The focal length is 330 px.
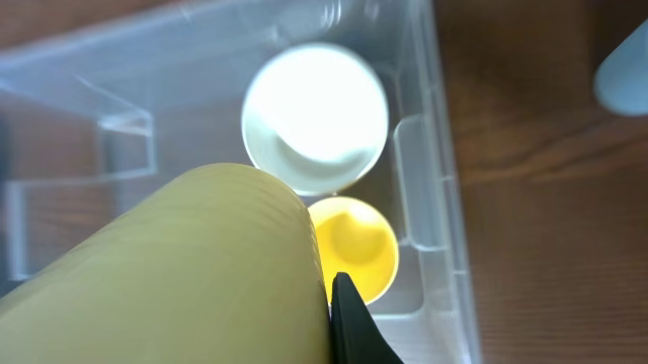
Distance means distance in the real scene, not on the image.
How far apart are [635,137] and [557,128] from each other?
0.057 metres

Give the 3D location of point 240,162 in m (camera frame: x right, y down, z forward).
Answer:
(-0.084, -0.019, 0.345)

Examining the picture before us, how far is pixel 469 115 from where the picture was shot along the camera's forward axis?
29.8cm

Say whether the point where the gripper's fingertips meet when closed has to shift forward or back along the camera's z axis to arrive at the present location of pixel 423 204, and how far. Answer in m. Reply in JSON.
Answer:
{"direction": "forward", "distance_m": 0.114}

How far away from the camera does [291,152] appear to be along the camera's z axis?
0.315 metres

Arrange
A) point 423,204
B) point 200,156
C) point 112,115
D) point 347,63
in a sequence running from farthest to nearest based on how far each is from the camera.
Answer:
point 112,115
point 200,156
point 347,63
point 423,204

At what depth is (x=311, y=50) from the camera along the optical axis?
0.260 m

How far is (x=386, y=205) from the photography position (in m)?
0.312

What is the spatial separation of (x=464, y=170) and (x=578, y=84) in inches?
4.66

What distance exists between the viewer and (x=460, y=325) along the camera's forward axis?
18.6 cm

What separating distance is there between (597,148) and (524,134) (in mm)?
57

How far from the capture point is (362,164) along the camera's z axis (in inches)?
10.72

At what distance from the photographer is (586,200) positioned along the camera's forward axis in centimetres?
27.4

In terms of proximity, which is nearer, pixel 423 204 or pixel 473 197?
pixel 423 204

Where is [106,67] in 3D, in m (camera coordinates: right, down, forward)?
(-0.176, -0.093, 0.267)

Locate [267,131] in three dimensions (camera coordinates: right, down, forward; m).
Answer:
(-0.048, -0.044, 0.296)

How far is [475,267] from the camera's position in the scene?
0.292 m

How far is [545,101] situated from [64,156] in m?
0.531

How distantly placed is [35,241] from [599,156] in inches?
24.38

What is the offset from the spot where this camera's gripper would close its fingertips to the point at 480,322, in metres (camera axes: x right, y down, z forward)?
(0.141, 0.091, 0.194)

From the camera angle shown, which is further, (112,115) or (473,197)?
(112,115)

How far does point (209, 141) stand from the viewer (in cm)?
35.6

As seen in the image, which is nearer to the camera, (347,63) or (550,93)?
(347,63)

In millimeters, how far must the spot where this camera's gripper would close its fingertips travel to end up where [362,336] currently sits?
37

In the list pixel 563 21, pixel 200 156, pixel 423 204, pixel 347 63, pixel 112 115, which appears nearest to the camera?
pixel 423 204

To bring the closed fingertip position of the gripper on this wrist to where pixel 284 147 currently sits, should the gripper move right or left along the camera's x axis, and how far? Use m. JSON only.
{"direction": "left", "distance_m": 0.035}

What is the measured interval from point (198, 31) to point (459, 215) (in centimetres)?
26.2
